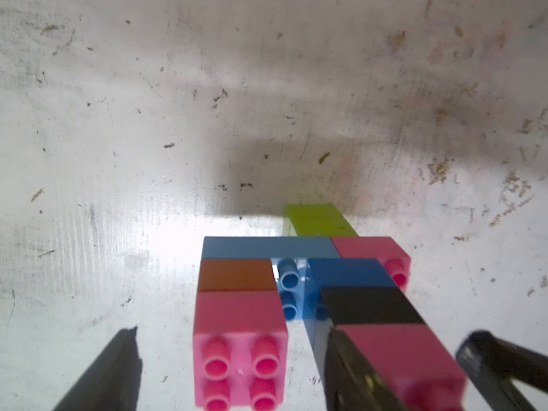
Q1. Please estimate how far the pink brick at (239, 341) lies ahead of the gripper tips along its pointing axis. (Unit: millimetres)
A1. The pink brick at (239, 341) is 5 mm ahead.

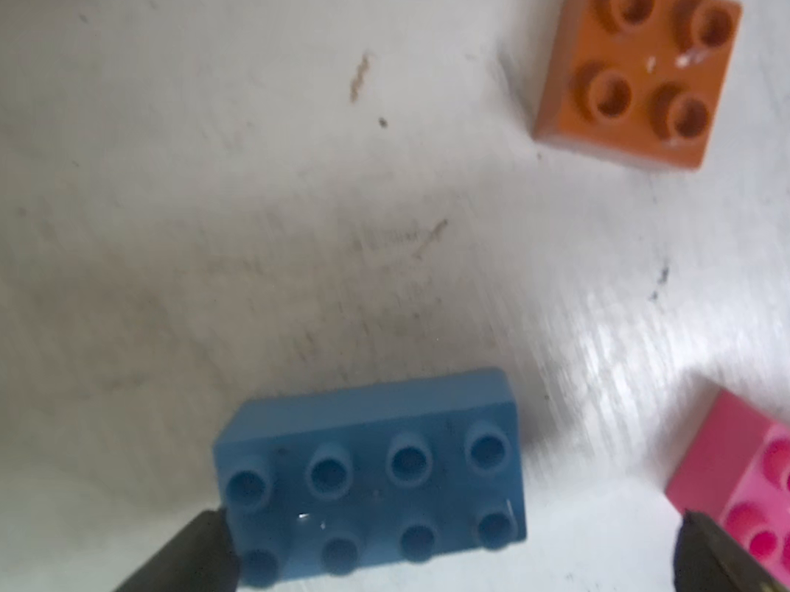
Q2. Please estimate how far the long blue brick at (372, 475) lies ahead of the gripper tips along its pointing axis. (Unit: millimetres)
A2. The long blue brick at (372, 475) is 9 mm ahead.

